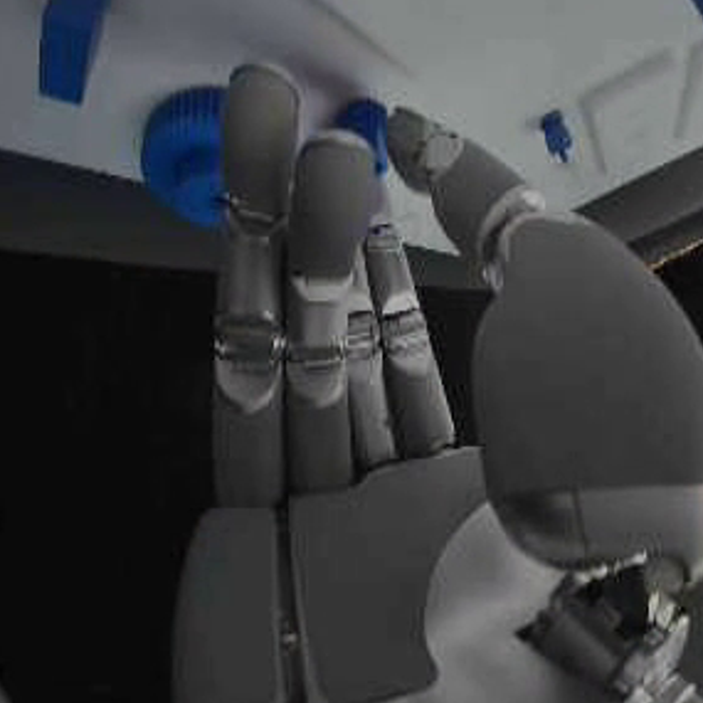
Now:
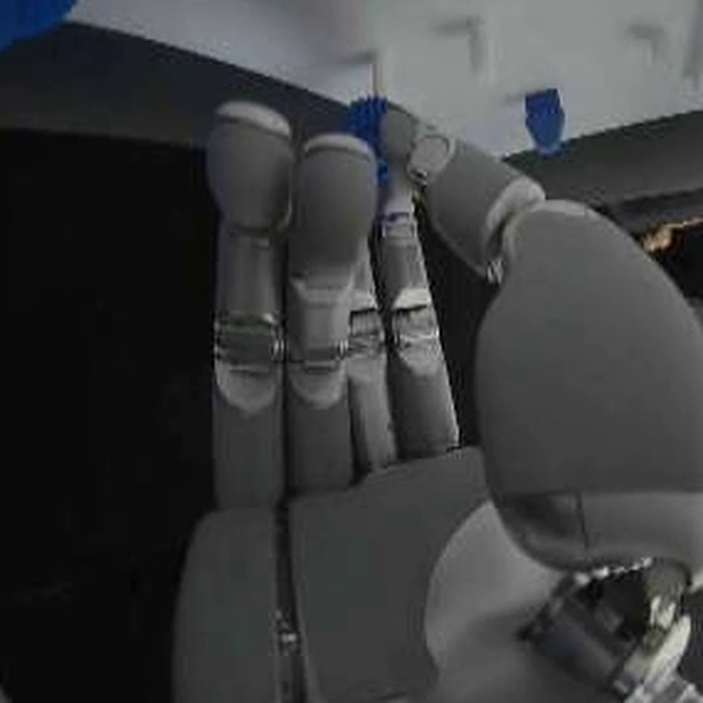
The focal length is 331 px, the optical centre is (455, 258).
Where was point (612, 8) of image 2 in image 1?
[541, 163]
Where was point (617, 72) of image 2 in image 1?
[554, 188]
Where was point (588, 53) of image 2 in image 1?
[533, 185]
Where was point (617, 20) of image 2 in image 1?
[546, 167]
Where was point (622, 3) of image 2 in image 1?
[546, 160]
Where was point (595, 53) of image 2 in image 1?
[537, 184]
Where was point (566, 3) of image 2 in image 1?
[514, 170]
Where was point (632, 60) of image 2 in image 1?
[562, 180]
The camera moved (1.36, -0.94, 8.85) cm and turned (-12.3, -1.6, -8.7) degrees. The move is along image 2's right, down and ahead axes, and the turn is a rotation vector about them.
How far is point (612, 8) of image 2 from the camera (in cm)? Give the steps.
Same point in image 1: (541, 163)
Lens distortion: too large to triangulate
Depth ≈ 9.5 cm
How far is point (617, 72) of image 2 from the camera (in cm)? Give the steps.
Same point in image 1: (554, 188)
Lens distortion: too large to triangulate
Depth ≈ 13.6 cm
